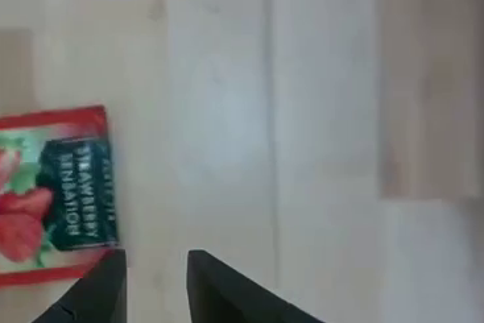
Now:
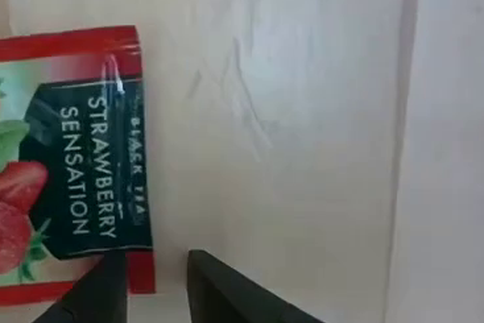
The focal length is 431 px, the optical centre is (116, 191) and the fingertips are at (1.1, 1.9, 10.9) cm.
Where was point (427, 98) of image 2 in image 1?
[291, 149]
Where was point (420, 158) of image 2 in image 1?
[288, 183]
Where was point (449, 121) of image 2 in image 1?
[303, 162]
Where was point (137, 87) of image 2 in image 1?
[106, 141]
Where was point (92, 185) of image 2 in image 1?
[80, 202]
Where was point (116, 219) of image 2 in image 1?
[96, 224]
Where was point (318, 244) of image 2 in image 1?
[228, 237]
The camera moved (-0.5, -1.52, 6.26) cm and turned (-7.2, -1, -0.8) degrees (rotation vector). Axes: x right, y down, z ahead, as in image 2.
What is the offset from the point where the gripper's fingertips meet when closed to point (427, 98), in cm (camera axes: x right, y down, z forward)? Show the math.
In image 1: (291, 149)
Lens distortion: small
Corrected for the turn = (291, 149) rotated by (7.2, 1, 0.8) degrees = (304, 95)
Shift in x = 304 - 427 = -123 px
Pixels from centre = 304 - 116 = 188 px
Depth = (focal length * move right - pixels from centre * move ahead) / shift = (431 * (-0.5) - 188 * 6.26) / (-123) = (-215.5 - 1176.88) / (-123) = -1392.38 / (-123) = 11.3 cm
Right of the camera = (x - centre x) * depth / focal length = (427 - 116) * 11.3 / 431 = 8.2 cm
Down from the camera = (y - centre y) * depth / focal length = (98 - 191) * 11.3 / 431 = -2.4 cm
Offset = (right, down, depth) - fingertips = (8.2, -2.4, 11.3) - (1.1, 1.9, 10.9) = (7.1, -4.3, 0.4) cm
Between the fingers? no
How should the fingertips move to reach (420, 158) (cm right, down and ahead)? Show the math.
In image 1: (288, 183)
Lens distortion: small
Corrected for the turn = (288, 183) rotated by (7.2, 1, 0.8) degrees = (299, 131)
Shift in x = 299 - 420 = -121 px
Pixels from centre = 299 - 116 = 183 px
Depth = (focal length * move right - pixels from centre * move ahead) / shift = (431 * (-0.5) - 183 * 6.26) / (-121) = (-215.5 - 1145.58) / (-121) = -1361.08 / (-121) = 11.2 cm
Right of the camera = (x - centre x) * depth / focal length = (420 - 116) * 11.2 / 431 = 7.9 cm
Down from the camera = (y - centre y) * depth / focal length = (158 - 191) * 11.2 / 431 = -0.9 cm
Offset = (right, down, depth) - fingertips = (7.9, -0.9, 11.2) - (1.1, 1.9, 10.9) = (6.8, -2.8, 0.3) cm
Between the fingers? no
